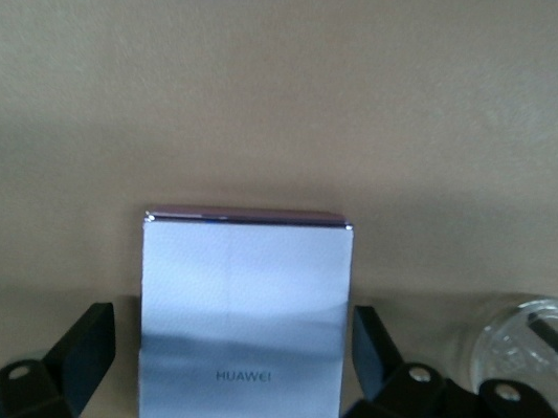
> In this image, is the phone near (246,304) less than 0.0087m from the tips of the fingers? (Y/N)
N.
